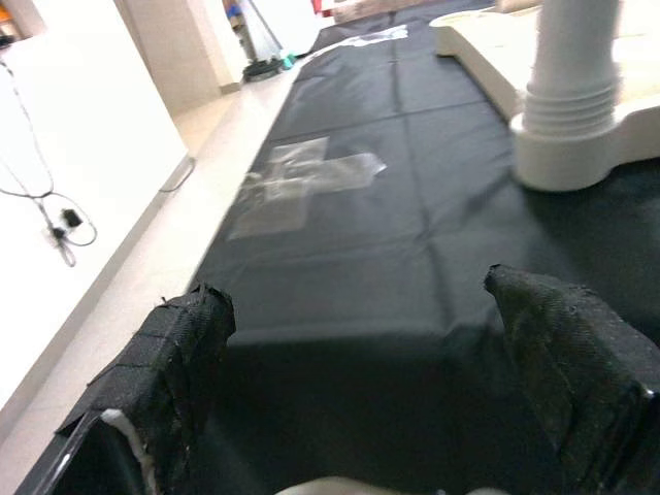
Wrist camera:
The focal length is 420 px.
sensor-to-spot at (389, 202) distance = 296 mm
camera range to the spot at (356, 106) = 462 mm
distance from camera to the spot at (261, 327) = 224 mm
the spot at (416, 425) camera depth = 207 mm
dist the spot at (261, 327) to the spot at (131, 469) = 164 mm
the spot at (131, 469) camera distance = 61 mm
